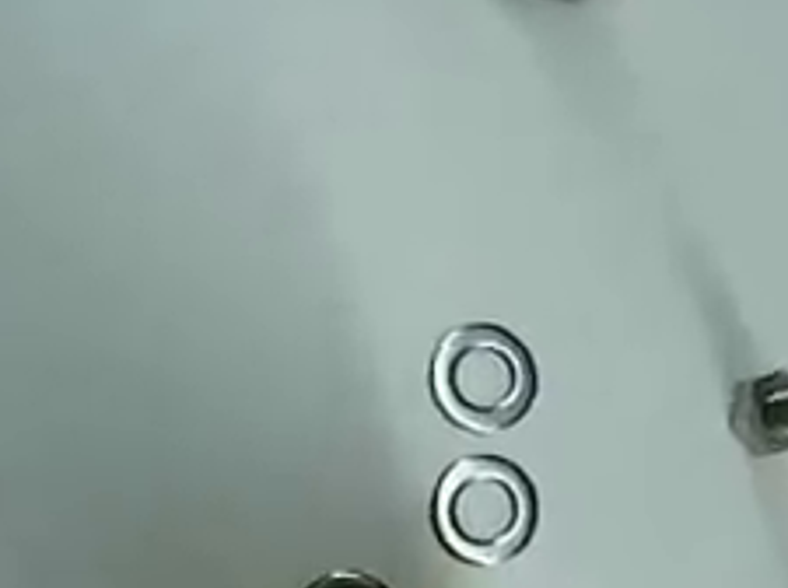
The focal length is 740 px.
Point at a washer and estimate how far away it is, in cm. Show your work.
Position in the image: (478, 418)
Edge pixels: (481, 323), (481, 432)
Size in pixels = 432 - 323 = 109 px
Real size ~ 2.0 cm
Distance from the camera = focal length * real size / size in pixels = 740 * 2.0 / 109 = 13.6 cm
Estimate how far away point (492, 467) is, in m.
0.13
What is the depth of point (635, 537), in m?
0.13
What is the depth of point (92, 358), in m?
0.13
